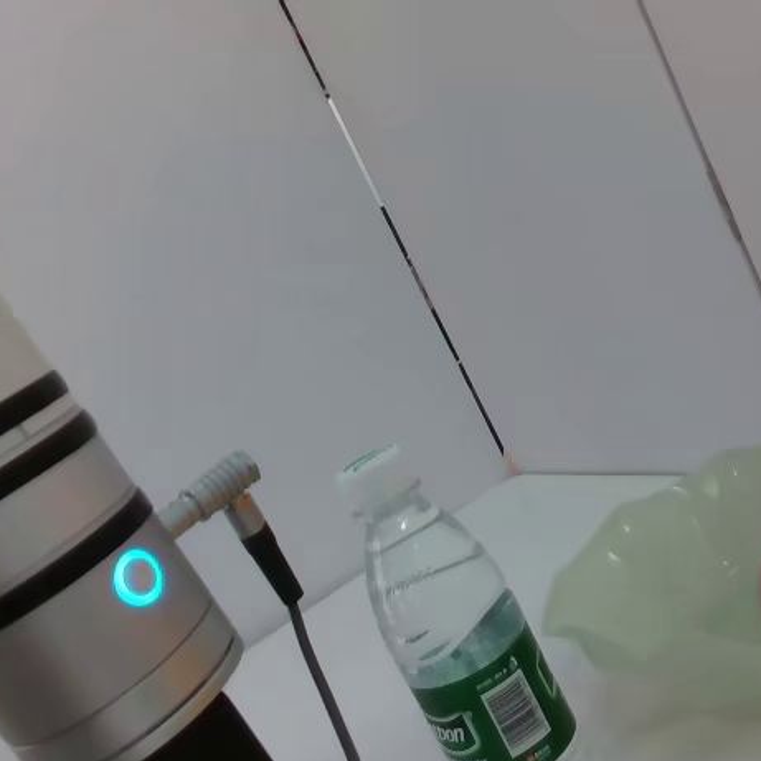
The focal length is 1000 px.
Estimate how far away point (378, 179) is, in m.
0.913
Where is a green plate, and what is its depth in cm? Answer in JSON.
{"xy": [700, 578], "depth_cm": 55.2}
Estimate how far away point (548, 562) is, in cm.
72.5
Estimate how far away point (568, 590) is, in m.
0.523
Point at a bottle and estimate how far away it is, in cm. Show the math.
Position in the image: (461, 652)
Edge pixels: (387, 648), (508, 587)
Span in pixels = √((508 − 387)² + (648 − 587)²) = 136 px
Real span ≈ 5.8 cm
Distance = focal length × real span ÷ span in pixels = 1000 × 5.8 ÷ 136 = 42.6 cm
